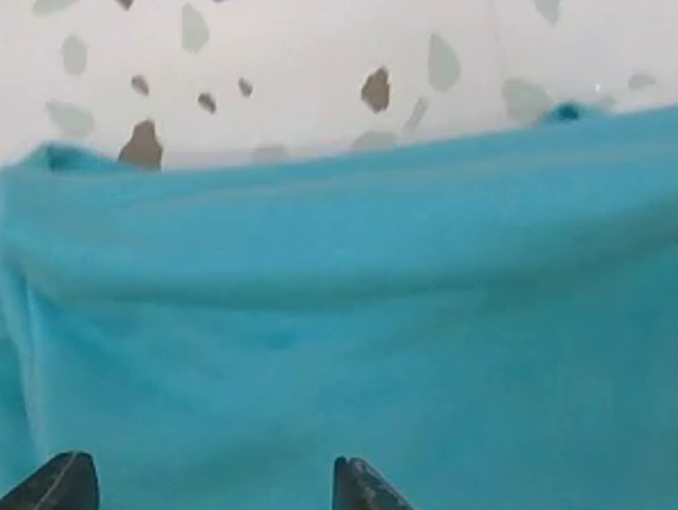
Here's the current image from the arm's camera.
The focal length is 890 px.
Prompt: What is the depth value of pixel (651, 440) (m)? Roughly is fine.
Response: 0.25m.

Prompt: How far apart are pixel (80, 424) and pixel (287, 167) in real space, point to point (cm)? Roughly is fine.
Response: 8cm.

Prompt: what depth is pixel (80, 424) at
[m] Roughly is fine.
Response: 0.21m.

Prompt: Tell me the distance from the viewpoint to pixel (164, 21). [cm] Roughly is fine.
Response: 26cm.

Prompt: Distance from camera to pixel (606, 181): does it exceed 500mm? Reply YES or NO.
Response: NO.

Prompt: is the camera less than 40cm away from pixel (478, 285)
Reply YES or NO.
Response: YES.

